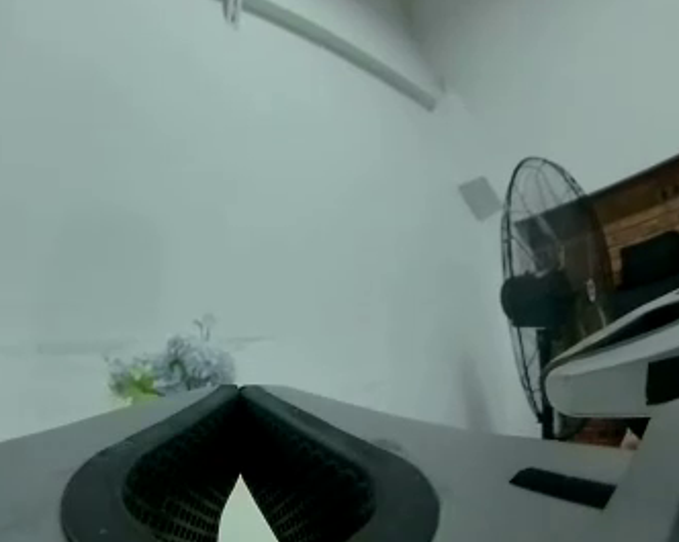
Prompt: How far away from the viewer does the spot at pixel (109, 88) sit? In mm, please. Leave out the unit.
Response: 405

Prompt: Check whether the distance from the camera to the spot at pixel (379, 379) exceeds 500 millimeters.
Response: yep

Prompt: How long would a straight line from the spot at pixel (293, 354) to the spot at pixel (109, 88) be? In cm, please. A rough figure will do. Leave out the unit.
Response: 65

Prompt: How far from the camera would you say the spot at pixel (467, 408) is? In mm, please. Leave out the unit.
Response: 1130

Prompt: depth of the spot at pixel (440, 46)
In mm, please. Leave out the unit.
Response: 1647

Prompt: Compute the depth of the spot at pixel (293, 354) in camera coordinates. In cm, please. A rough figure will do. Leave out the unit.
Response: 62

